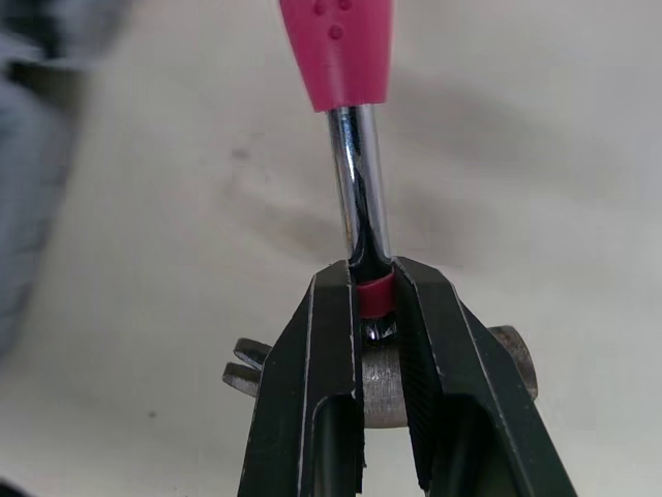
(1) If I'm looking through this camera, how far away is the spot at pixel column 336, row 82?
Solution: Around 7.9 centimeters
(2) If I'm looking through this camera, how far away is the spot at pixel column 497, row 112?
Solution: Around 12.7 centimeters
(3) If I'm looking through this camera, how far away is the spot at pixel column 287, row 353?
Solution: Around 6.5 centimeters
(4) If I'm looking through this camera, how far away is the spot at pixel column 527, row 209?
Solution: Around 13.0 centimeters
